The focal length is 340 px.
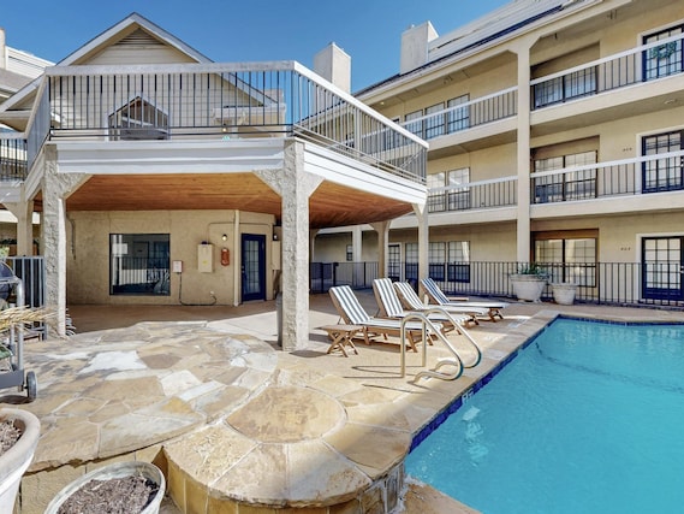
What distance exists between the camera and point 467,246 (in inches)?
672

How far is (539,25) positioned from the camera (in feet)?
42.5

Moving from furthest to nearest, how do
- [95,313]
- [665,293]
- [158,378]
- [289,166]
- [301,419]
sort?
[665,293], [95,313], [289,166], [158,378], [301,419]

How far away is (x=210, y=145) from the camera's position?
585 centimetres

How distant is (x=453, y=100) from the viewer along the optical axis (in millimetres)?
16879

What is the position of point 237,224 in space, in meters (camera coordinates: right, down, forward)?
(-3.33, -1.03, 10.59)

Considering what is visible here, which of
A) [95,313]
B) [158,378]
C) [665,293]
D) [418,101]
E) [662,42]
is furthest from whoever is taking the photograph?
[418,101]

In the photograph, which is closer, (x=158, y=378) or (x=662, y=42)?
(x=158, y=378)

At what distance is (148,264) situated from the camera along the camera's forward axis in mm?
10641

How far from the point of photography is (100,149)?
18.9ft

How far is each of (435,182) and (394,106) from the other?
16.3 feet

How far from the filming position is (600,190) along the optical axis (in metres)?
13.3

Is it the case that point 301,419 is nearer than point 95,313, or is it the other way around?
point 301,419

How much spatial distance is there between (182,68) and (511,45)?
1344 cm

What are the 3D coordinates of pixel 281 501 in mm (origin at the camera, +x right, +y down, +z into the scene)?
(-405, 1630, 2251)

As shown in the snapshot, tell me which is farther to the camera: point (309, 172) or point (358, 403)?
point (309, 172)

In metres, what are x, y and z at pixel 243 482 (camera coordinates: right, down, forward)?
(-0.71, 1.61, 2.39)

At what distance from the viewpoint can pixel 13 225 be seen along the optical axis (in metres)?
15.7

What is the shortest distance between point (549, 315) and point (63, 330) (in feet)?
38.9

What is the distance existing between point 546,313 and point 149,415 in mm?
10798

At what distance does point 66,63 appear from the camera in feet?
33.1

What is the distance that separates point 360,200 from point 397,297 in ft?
9.54

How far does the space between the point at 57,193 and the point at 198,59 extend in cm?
686
